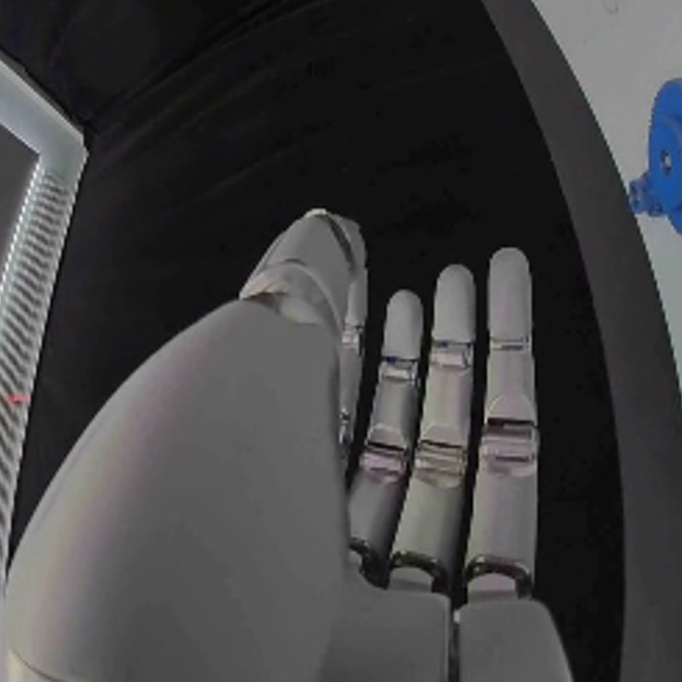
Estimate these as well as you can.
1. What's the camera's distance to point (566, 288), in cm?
I'd say 59.7 centimeters.
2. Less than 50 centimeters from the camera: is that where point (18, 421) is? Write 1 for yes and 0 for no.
0
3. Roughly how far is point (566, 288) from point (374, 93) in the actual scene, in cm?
Close to 55.4 centimeters.
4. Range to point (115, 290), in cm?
Roughly 109.3 centimeters from the viewpoint.
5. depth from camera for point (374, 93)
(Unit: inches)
It's roughly 33.2 inches from the lens.
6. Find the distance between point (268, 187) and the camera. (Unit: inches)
Maybe 35.9 inches.
